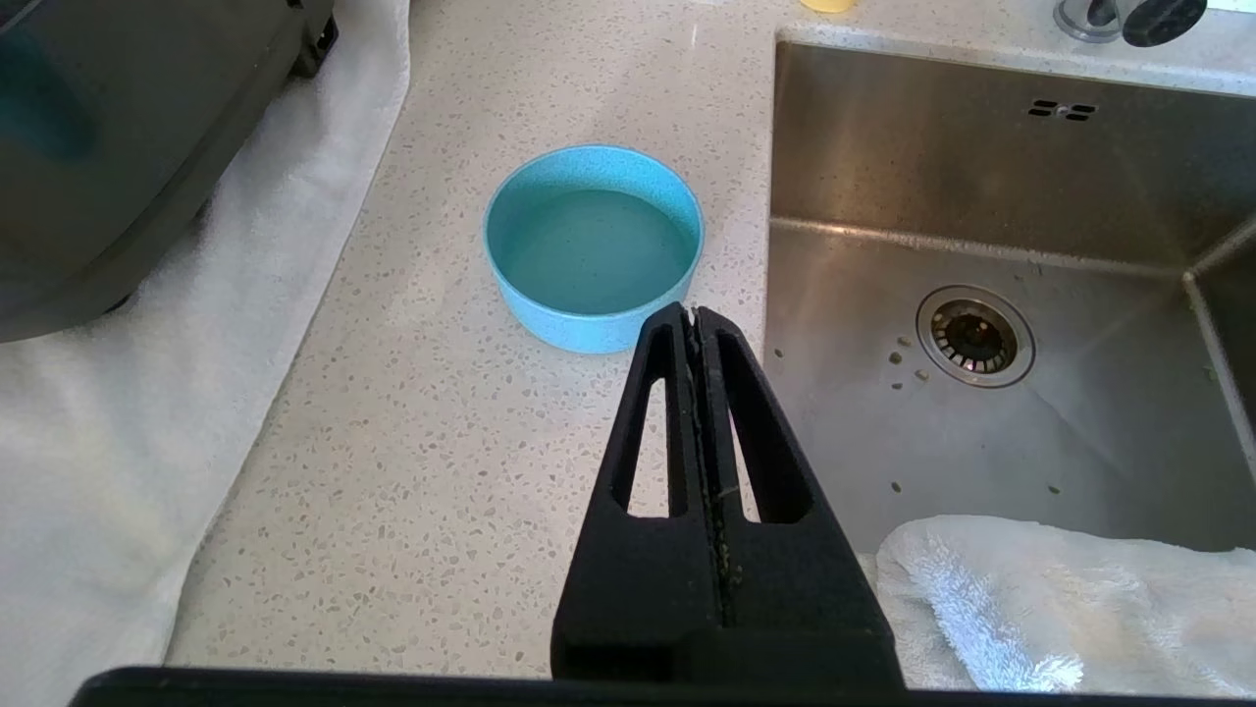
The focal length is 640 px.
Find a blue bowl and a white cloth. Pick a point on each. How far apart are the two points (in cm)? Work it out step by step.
Blue bowl: at (595, 214), depth ≈ 37.5 cm
White cloth: at (137, 394), depth ≈ 32.3 cm
Gap across the image ≈ 25.4 cm
Depth gap = 37.5 − 32.3 = 5.2 cm
Straight-line distance = √(gap across the image² + depth gap²) = √(25.4² + 5.2²) = 25.9 cm
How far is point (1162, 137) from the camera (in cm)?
48.3
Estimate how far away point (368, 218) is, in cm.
38.7
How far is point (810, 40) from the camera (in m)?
0.47
